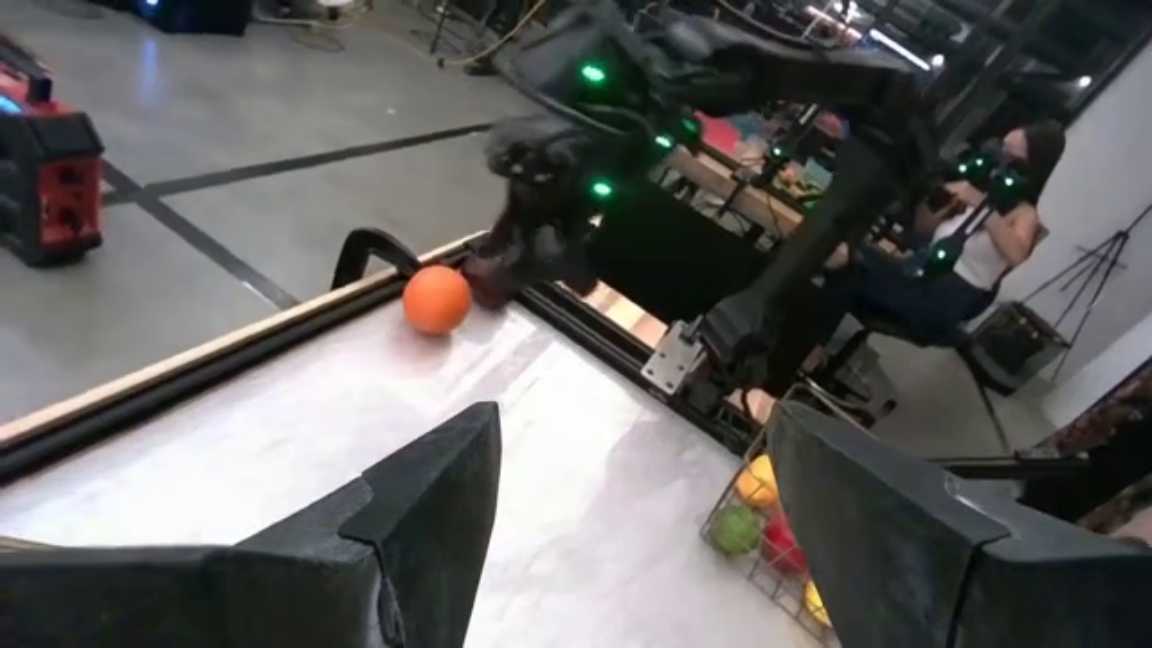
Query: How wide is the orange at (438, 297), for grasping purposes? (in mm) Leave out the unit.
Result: 77
